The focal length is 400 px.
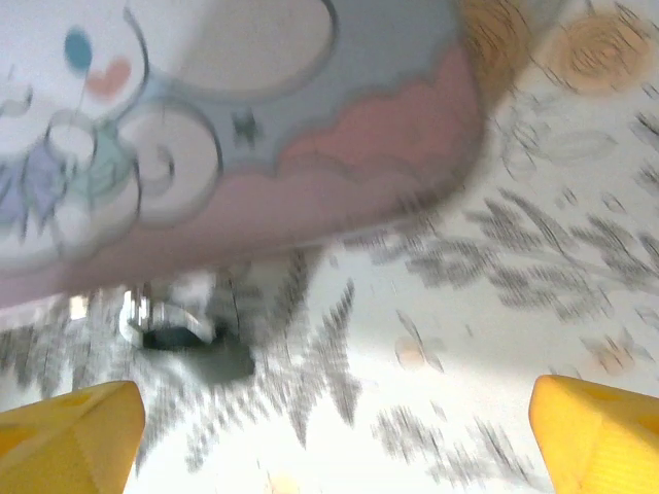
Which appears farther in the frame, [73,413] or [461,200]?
[461,200]

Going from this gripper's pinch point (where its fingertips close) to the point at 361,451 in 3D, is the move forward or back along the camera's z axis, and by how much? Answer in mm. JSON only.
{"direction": "forward", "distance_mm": 47}

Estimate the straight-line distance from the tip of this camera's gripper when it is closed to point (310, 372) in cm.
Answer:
5.1

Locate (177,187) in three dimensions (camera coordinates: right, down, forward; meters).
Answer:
(-0.027, -0.010, 0.070)

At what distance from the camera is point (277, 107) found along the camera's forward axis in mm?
67

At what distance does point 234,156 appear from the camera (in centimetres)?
6.9

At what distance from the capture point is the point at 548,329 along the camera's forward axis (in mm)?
130

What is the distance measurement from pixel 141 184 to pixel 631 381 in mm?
151

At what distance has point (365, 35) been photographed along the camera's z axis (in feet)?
0.21

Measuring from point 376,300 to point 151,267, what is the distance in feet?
0.28

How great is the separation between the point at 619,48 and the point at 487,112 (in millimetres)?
44

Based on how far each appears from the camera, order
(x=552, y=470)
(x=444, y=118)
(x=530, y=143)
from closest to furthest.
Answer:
(x=444, y=118) → (x=552, y=470) → (x=530, y=143)

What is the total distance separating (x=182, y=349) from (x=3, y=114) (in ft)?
0.24

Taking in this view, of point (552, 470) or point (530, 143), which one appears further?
point (530, 143)

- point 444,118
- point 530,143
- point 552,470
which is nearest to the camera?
point 444,118

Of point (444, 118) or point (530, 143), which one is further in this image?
point (530, 143)

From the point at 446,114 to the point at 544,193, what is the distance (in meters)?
0.09

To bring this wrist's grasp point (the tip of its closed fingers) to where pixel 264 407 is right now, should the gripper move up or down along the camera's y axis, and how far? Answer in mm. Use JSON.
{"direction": "down", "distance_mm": 23}

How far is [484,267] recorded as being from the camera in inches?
5.25

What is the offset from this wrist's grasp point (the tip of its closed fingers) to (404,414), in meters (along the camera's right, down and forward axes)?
(0.023, 0.022, 0.044)

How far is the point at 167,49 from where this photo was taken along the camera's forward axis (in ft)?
0.23

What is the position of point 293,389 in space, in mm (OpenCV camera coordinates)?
(-14, 51, 144)

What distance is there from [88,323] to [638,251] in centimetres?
19.8

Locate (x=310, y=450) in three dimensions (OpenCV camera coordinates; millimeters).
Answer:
(-8, 73, 143)

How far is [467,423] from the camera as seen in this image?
13.4 cm

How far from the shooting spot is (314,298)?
0.14 metres

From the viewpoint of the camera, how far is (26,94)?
2.95 inches
